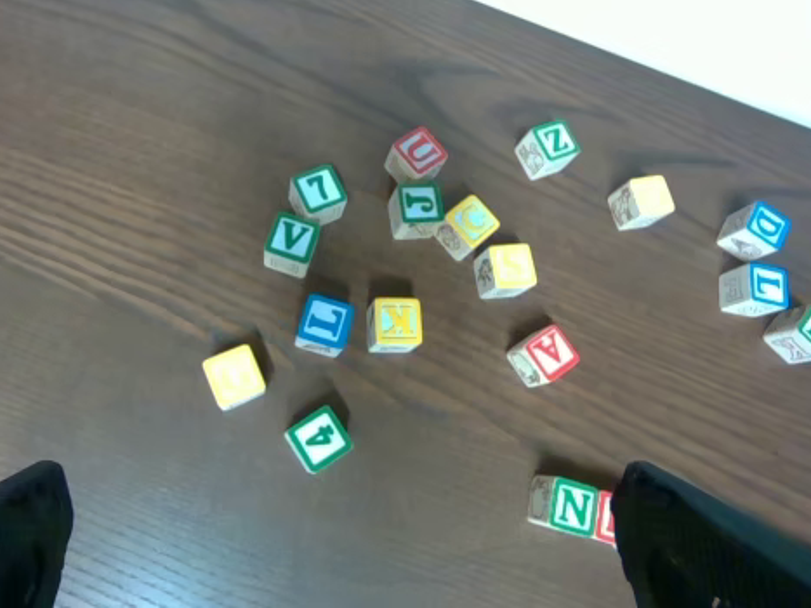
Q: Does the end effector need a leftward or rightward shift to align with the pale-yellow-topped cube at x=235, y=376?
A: Hmm, left.
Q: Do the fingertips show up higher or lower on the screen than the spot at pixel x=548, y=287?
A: The fingertips are lower in the image.
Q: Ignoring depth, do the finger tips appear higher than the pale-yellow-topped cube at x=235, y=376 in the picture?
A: No.
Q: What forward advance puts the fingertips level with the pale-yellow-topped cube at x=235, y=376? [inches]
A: That'd be 8 inches.
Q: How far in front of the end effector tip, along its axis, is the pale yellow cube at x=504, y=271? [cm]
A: 28 centimeters forward.
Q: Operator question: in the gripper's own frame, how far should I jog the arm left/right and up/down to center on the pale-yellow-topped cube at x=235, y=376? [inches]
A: It's 2 inches left and 5 inches down in the gripper's frame.
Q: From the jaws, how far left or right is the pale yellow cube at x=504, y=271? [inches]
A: Looks like 4 inches right.
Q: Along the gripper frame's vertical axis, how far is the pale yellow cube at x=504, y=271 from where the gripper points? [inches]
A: The TCP, moving up or down in the gripper's own frame to center on the pale yellow cube at x=504, y=271, needs to go 3 inches down.
